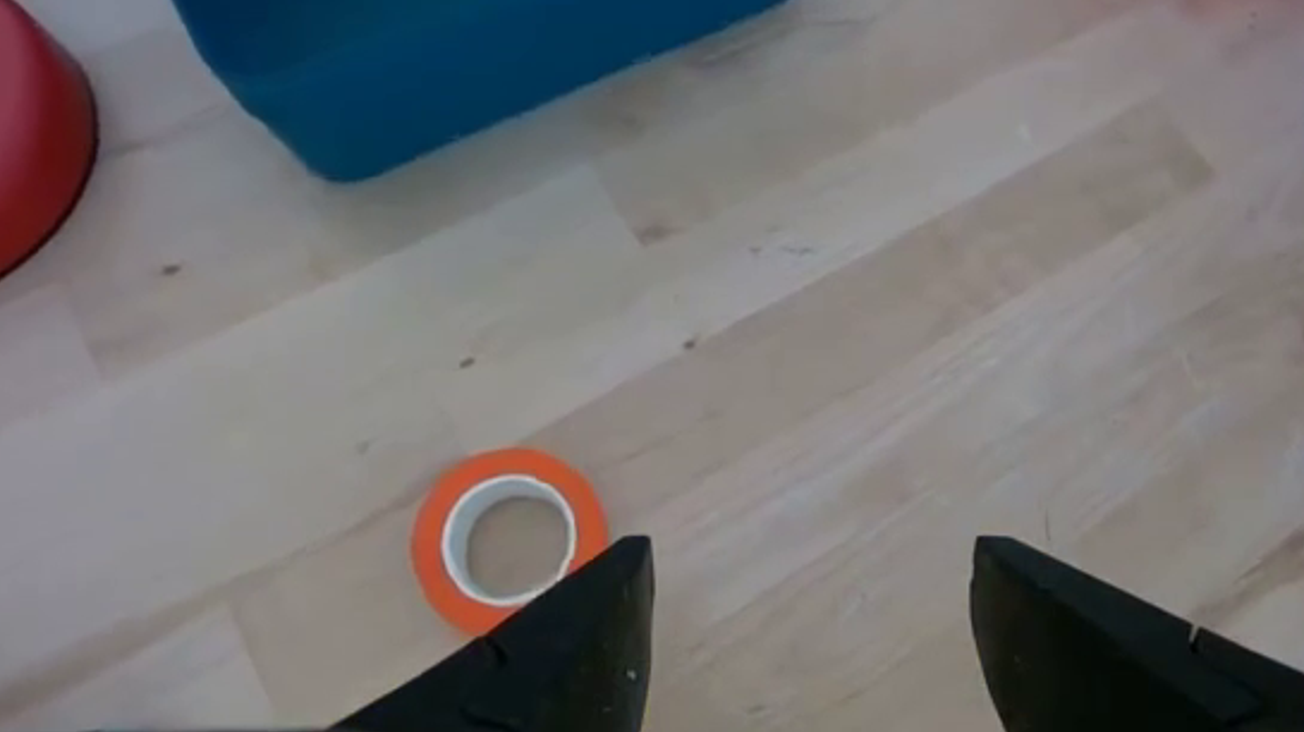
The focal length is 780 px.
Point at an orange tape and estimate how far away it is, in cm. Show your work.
Position in the image: (506, 474)
Opposite edges: (421, 583), (579, 474)
Size in the image = √((579 - 421)² + (583 - 474)²) = 192 px
Real size ≈ 5.9 cm
Distance from the camera = focal length × real size / size in the image = 780 × 5.9 / 192 = 24.0 cm
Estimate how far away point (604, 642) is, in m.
0.080
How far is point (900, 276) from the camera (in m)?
0.321
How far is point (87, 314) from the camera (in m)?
0.280
